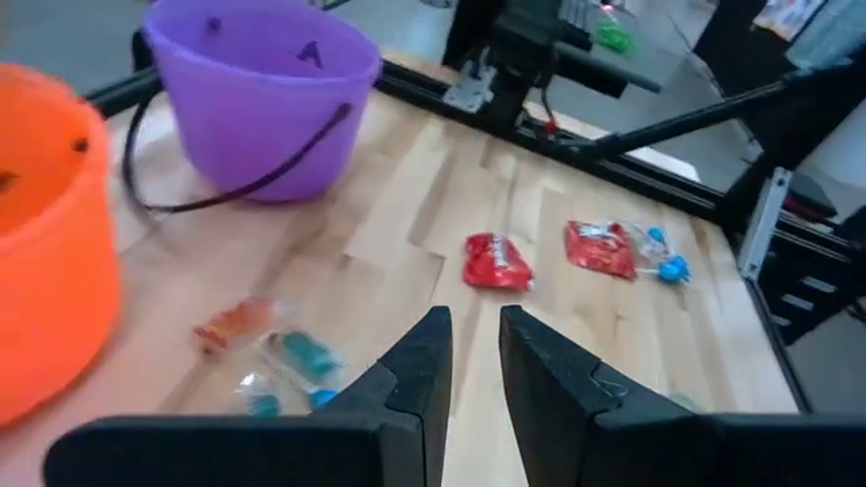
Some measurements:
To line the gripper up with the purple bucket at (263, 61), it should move 18.7 centimetres left and 8.2 centimetres up.
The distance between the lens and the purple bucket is 43.9 centimetres.
